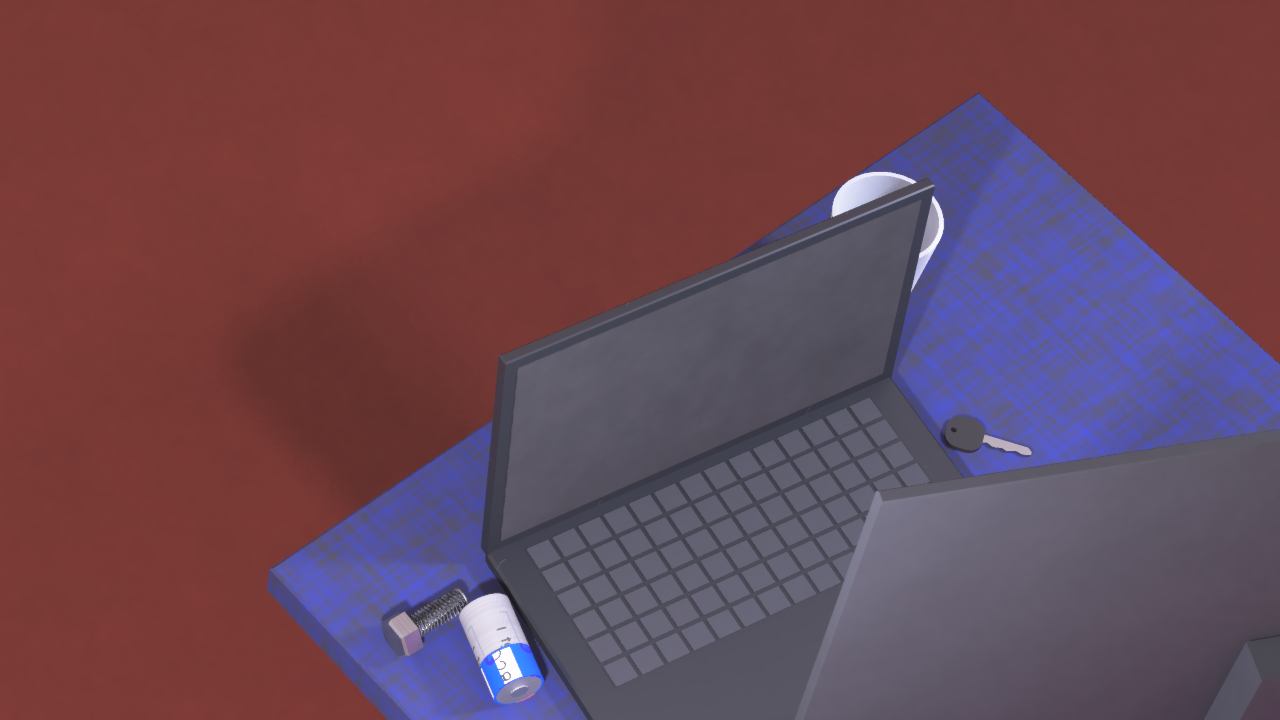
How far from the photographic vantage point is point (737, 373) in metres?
2.278

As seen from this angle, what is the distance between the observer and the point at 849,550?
2.308 m

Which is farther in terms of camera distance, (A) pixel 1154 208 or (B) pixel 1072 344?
(A) pixel 1154 208

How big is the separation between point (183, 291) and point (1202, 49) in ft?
3.351

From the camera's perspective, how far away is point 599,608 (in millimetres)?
2257

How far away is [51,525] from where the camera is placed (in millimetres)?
2993

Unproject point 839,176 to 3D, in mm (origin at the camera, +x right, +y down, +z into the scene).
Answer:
(183, -169, 3320)

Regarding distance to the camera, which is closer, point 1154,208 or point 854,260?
point 854,260

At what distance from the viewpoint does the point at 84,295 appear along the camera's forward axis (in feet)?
10.263

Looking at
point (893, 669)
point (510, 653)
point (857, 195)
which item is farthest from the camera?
point (857, 195)

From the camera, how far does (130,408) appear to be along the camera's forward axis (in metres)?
3.069

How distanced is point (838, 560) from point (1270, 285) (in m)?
1.129

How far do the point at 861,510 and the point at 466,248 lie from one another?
0.957 m

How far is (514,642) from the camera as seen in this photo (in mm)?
2212

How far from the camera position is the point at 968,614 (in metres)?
1.876

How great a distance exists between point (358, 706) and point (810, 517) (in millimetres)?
728

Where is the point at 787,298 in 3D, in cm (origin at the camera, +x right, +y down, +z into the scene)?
(9.2, -3.8, 224.6)
